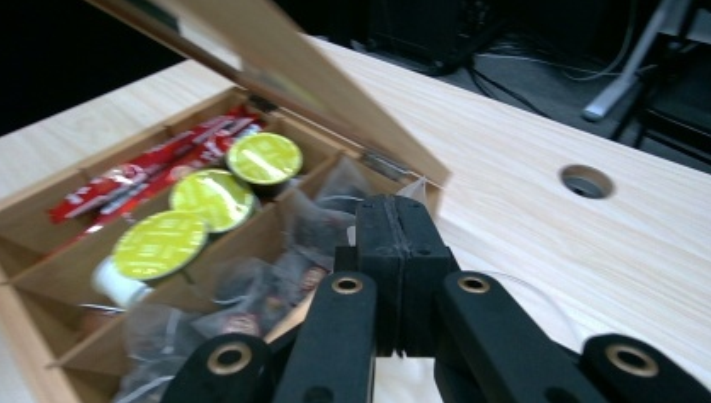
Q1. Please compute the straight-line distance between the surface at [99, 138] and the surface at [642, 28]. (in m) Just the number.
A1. 2.062

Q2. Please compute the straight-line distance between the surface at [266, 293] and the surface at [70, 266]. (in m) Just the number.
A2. 0.124

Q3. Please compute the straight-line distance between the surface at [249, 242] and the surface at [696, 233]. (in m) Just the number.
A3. 0.369

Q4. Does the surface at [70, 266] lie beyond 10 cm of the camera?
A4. Yep.

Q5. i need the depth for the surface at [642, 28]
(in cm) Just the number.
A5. 160.2

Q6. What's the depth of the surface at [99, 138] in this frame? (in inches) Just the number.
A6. 16.6

